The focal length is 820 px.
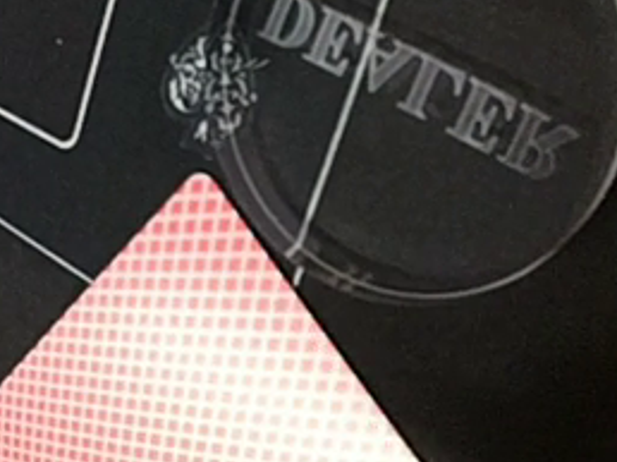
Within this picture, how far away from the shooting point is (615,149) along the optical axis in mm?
99

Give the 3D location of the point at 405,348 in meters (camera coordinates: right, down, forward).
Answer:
(0.014, 0.017, 0.119)

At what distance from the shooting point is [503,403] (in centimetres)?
11.3

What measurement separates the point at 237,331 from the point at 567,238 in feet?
0.183

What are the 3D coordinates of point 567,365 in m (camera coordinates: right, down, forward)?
(0.035, 0.018, 0.108)

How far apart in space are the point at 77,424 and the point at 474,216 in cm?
9.0

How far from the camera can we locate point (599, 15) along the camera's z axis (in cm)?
9.9

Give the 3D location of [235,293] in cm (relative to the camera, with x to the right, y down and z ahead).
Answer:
(-1.2, 1.0, 13.2)

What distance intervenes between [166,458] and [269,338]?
0.111 ft

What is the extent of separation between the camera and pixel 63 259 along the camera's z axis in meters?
0.150

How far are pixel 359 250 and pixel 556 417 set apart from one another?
0.121 feet

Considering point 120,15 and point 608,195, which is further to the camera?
point 120,15

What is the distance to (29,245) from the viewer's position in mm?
154

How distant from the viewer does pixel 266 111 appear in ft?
0.403

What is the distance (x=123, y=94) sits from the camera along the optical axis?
5.40 inches

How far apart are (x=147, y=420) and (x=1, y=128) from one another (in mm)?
63

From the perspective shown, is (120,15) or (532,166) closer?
(532,166)

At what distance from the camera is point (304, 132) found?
0.396ft

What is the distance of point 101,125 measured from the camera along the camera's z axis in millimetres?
140
